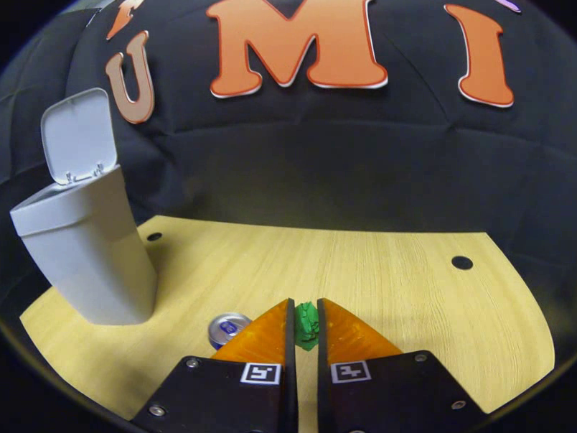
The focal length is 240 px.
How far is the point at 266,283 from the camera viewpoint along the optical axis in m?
0.421

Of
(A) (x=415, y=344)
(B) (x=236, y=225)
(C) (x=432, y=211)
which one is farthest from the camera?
(B) (x=236, y=225)

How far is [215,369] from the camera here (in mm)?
64

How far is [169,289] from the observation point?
1.326 ft

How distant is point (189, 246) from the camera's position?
0.547 m

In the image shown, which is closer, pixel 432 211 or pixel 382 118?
pixel 382 118

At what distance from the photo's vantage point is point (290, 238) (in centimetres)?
56.1

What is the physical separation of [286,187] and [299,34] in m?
0.387

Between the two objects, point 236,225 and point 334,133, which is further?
point 236,225

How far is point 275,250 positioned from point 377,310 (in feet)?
0.892

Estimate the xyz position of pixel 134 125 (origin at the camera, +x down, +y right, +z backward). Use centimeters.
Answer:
(-29.9, -46.3, -51.3)

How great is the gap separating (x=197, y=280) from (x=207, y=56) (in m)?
0.552

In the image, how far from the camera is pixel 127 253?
0.325 metres

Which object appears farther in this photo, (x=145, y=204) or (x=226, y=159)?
(x=145, y=204)

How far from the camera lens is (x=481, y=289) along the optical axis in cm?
30.9

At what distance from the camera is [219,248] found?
0.537 metres

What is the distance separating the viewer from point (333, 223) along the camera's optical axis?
56.7cm

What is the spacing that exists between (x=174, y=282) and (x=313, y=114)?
19.06 inches

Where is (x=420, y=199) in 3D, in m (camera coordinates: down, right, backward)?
(-0.042, 0.305, -0.462)

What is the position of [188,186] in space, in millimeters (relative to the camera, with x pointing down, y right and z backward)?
(-95, -287, -604)

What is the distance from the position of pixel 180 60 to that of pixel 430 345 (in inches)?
31.88

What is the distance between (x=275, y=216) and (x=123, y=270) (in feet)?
1.304

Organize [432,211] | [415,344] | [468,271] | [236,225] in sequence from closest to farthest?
[415,344]
[468,271]
[432,211]
[236,225]
